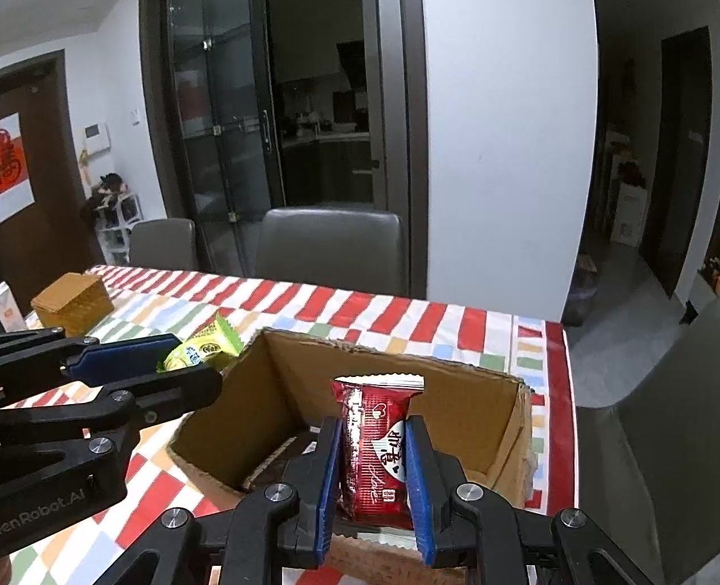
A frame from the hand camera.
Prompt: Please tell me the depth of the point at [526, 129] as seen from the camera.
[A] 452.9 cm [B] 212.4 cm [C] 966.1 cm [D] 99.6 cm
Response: D

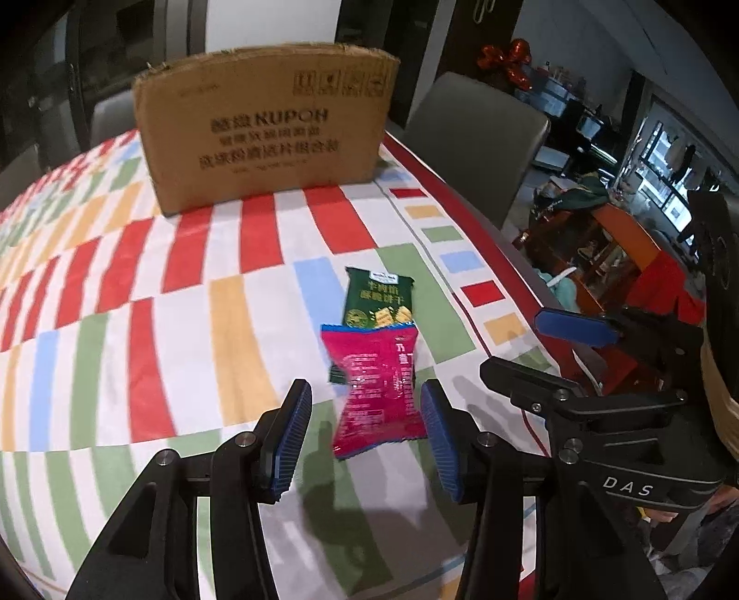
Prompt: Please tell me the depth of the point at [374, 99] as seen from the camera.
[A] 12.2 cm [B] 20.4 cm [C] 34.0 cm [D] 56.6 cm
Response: B

